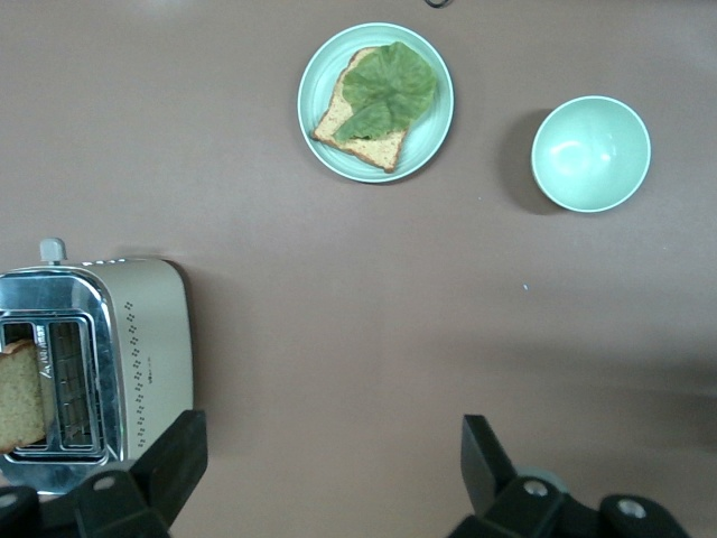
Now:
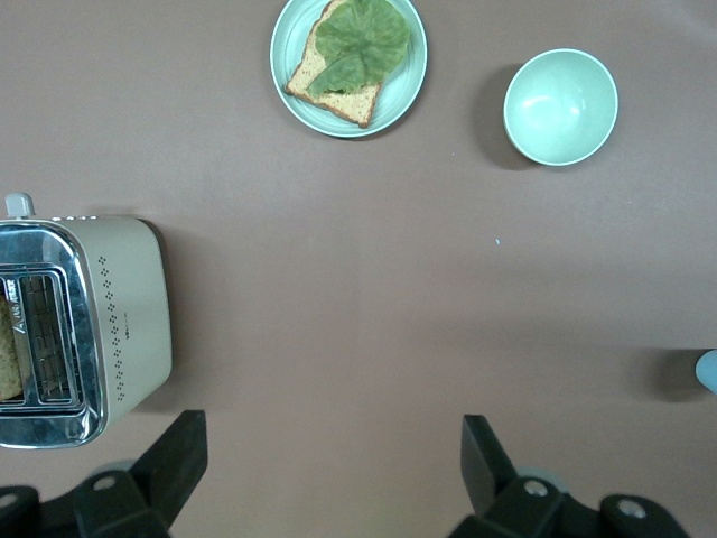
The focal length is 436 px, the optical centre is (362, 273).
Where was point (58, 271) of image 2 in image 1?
[86, 317]
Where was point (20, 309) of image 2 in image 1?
[48, 354]
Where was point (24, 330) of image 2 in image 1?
[50, 374]
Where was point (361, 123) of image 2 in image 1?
[386, 168]
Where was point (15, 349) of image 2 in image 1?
[40, 393]
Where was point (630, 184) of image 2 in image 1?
[664, 230]
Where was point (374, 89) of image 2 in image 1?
[400, 135]
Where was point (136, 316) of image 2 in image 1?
[159, 360]
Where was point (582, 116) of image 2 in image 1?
[612, 162]
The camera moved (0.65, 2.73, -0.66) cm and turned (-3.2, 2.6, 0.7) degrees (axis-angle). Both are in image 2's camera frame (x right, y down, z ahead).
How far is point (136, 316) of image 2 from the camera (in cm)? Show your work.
Same point in image 1: (159, 360)
Lens distortion: small
Corrected for the turn = (159, 360) rotated by (3.2, -2.6, -0.7) degrees = (137, 339)
Shift in y = 339 - 316 = 23 px
Pixels from centre = 339 - 273 = 66 px
Depth = (focal length · move down - pixels from centre · move ahead) / shift = (436 · 2.73 - 66 · (-0.66)) / 23 = (1190.28 - (-43.56)) / 23 = 1233.84 / 23 = 53.6 cm
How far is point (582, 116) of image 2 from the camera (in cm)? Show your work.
Same point in image 1: (612, 162)
Lens distortion: small
Corrected for the turn = (612, 162) rotated by (3.2, -2.6, -0.7) degrees = (589, 136)
Shift in y = 136 - 116 = 20 px
Pixels from centre = 136 - 273 = -137 px
Depth = (focal length · move down - pixels from centre · move ahead) / shift = (436 · 2.73 - (-137) · (-0.66)) / 20 = (1190.28 - 90.42) / 20 = 1099.86 / 20 = 55.0 cm
